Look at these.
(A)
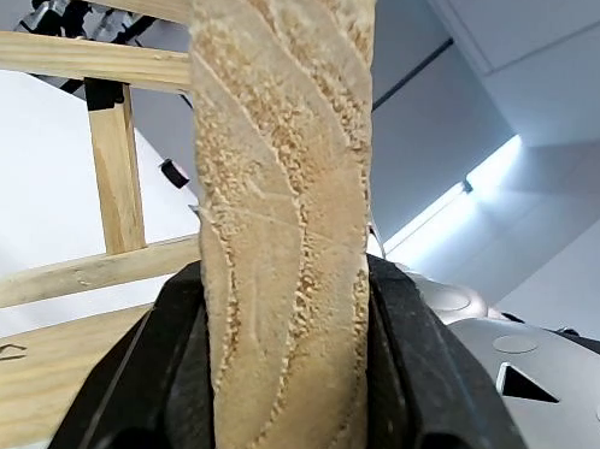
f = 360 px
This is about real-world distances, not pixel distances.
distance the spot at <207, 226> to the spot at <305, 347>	2.7 cm
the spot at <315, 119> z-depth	6.3 cm
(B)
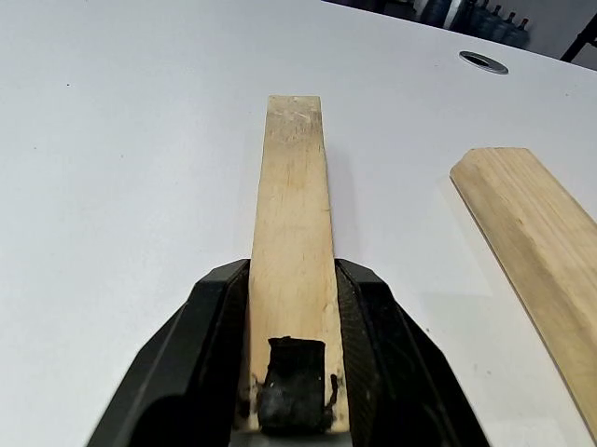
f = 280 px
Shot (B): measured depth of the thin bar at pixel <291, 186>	11.1 cm
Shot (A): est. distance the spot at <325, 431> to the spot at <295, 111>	5.6 cm
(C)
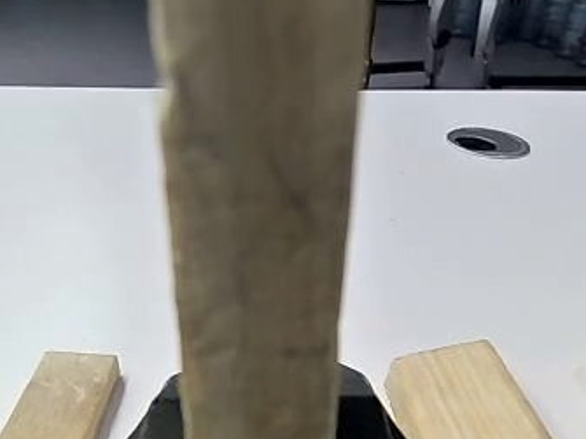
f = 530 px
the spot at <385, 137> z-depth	41.5 cm
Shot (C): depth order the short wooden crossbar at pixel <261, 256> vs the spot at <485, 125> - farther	The spot at <485, 125>
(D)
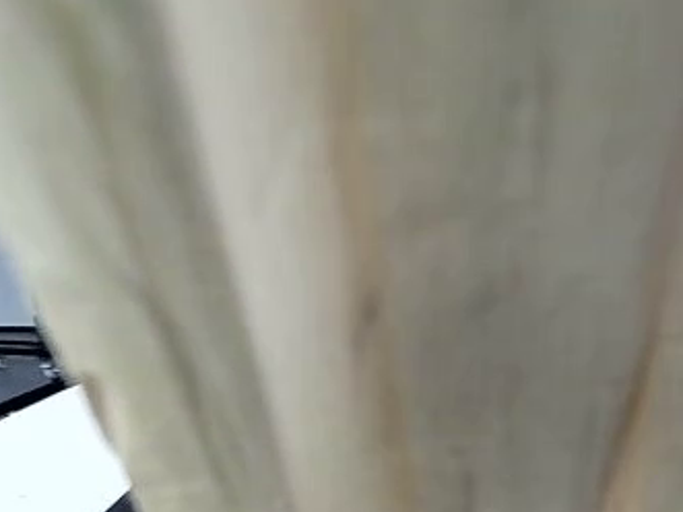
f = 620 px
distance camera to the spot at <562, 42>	3.5 cm
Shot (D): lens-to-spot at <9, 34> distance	4.1 cm
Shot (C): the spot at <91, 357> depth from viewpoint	18.0 cm
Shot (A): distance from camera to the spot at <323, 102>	6.3 cm
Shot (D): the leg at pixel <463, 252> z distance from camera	4.0 cm
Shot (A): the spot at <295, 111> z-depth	6.2 cm
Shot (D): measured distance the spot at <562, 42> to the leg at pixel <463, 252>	1.3 cm
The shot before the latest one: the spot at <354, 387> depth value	7.8 cm
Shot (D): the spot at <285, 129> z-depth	3.9 cm
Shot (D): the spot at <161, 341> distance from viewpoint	4.7 cm
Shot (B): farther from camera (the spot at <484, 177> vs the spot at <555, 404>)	The spot at <484, 177>
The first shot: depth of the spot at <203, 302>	6.5 cm
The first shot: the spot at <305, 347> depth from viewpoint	6.4 cm
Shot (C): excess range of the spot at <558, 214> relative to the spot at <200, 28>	28.0 cm
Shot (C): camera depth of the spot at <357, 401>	7.5 cm
